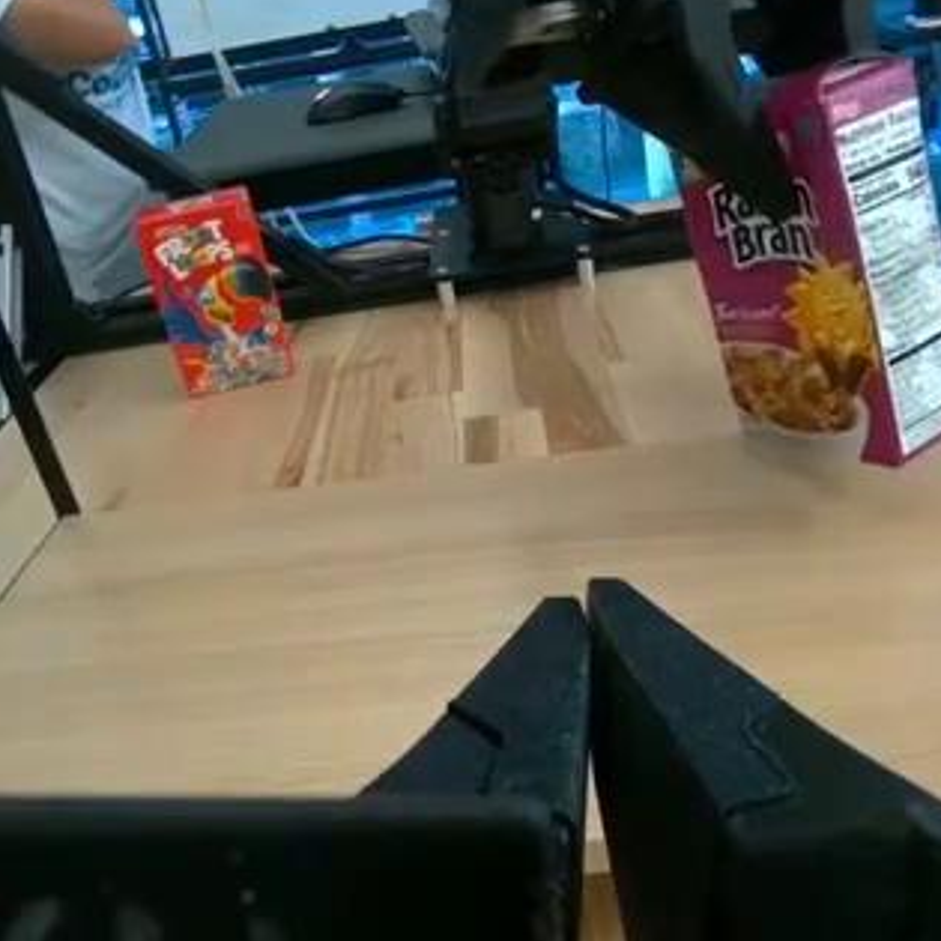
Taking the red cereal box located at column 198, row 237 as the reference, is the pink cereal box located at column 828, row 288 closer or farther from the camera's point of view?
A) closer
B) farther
A
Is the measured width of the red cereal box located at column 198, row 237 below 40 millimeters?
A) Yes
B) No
B
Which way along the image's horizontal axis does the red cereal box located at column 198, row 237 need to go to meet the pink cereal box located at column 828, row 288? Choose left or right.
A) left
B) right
B
